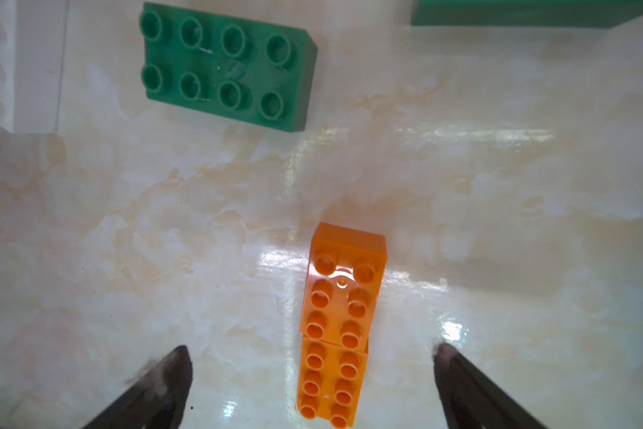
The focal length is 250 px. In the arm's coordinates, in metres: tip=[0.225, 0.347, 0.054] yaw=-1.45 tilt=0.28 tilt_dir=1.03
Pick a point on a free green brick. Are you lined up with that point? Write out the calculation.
Free green brick: pixel (231, 68)
Where the gripper would land: (319, 327)
Offset right in the image ≈ -0.035 m
Offset up in the image ≈ 0.099 m
Image right, in the arm's axes = (cos(yaw), sin(yaw)) = (cos(-1.45), sin(-1.45)) = (0.121, -0.993)
Image up, in the arm's axes = (-sin(yaw), cos(yaw)) = (0.993, 0.121)
Move = offset right × image right + offset up × image up = -0.035 × (0.121, -0.993) + 0.099 × (0.993, 0.121) = (0.094, 0.047) m
Target = tip + move = (0.225, 0.347) + (0.094, 0.047) = (0.319, 0.394) m
Distance to move = √(0.094² + 0.047²) = 0.105 m
Lined up (within 0.02 m)? 0.105 ≥ 0.02, so no
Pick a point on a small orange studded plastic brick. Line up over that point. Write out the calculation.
Small orange studded plastic brick: pixel (346, 259)
Where the gripper would land: (319, 327)
Offset right in the image ≈ 0.010 m
Offset up in the image ≈ 0.031 m
Image right, in the arm's axes = (cos(yaw), sin(yaw)) = (cos(-1.45), sin(-1.45)) = (0.121, -0.993)
Image up, in the arm's axes = (-sin(yaw), cos(yaw)) = (0.993, 0.121)
Move = offset right × image right + offset up × image up = 0.010 × (0.121, -0.993) + 0.031 × (0.993, 0.121) = (0.032, -0.006) m
Target = tip + move = (0.225, 0.347) + (0.032, -0.006) = (0.257, 0.341) m
Distance to move = √(0.032² + (-0.006)²) = 0.033 m
Lined up before moving (within 0.02 m)? 0.033 ≥ 0.02, so no
